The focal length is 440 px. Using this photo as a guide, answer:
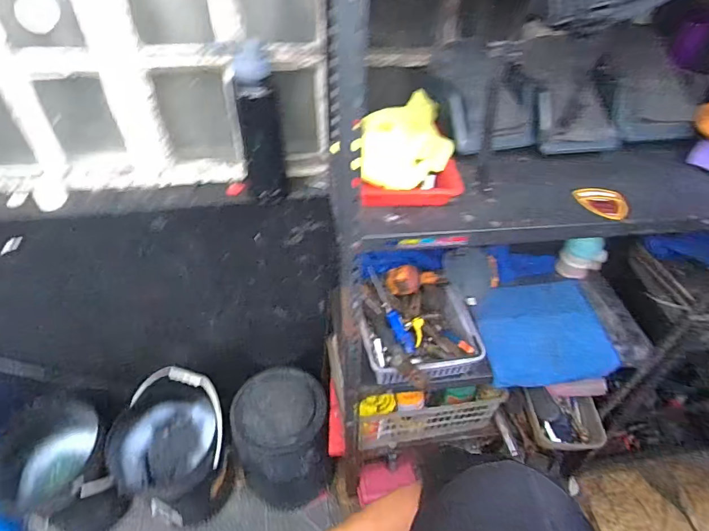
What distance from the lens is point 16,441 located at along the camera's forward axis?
1309 mm

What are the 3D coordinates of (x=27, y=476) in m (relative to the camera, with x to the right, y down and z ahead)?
(-0.965, 0.622, 1.303)

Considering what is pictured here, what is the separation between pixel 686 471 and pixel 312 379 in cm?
135.5

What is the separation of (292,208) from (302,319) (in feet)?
1.19

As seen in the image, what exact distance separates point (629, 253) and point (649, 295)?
11.0cm

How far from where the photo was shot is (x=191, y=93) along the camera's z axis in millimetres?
817

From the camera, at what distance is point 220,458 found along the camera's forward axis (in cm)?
121.7

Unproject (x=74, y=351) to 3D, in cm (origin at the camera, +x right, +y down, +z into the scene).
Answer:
(-72.9, 22.4, 114.9)

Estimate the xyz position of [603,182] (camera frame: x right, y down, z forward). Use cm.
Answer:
(59.2, -19.6, 104.9)

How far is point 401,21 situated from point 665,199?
1.965 feet

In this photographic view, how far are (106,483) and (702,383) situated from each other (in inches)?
64.44

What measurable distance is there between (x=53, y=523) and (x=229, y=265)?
0.99 meters

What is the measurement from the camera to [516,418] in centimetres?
116.5

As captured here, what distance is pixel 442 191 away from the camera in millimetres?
666

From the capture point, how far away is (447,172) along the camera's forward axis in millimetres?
678

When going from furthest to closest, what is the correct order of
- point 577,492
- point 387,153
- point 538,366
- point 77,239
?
1. point 577,492
2. point 538,366
3. point 77,239
4. point 387,153

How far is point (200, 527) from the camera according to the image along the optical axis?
4.389 feet

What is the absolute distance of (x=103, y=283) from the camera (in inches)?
40.66

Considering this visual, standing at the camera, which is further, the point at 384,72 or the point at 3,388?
the point at 3,388

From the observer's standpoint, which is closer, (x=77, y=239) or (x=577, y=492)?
(x=77, y=239)

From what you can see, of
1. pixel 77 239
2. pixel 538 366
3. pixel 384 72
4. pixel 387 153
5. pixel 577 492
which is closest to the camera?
pixel 387 153

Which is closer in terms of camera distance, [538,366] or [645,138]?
[645,138]

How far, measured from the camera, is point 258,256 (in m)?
1.00
